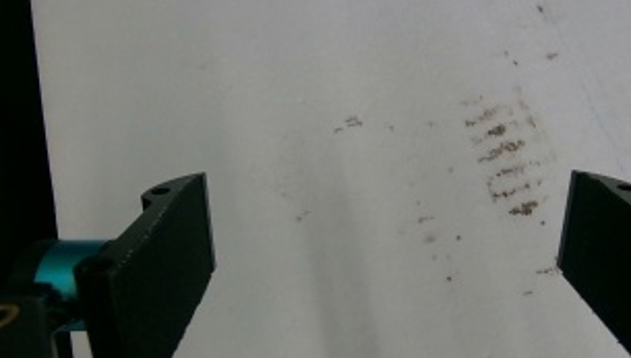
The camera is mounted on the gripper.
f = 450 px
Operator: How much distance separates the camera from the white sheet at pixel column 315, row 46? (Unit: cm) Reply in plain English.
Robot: The distance from the camera to the white sheet at pixel column 315, row 46 is 25.7 cm.
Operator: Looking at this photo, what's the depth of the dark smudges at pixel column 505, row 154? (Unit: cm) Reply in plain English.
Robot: In this image, the depth of the dark smudges at pixel column 505, row 154 is roughly 24.1 cm.
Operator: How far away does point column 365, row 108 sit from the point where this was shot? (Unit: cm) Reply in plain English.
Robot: The z-distance from the camera to point column 365, row 108 is 24.8 cm.
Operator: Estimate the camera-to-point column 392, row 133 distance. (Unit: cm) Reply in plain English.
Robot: Point column 392, row 133 appears at a camera distance of 24.5 cm.
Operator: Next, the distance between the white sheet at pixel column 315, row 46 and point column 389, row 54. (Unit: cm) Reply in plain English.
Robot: The 3D distance between the white sheet at pixel column 315, row 46 and point column 389, row 54 comes to 4.3 cm.
